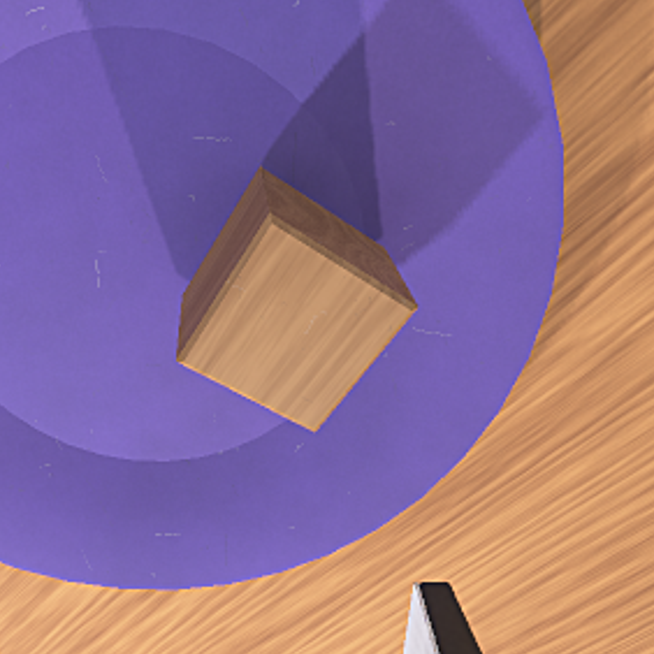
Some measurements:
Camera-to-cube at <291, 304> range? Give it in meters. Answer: 0.151
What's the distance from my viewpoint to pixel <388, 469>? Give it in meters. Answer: 0.215
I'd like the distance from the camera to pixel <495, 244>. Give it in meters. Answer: 0.186
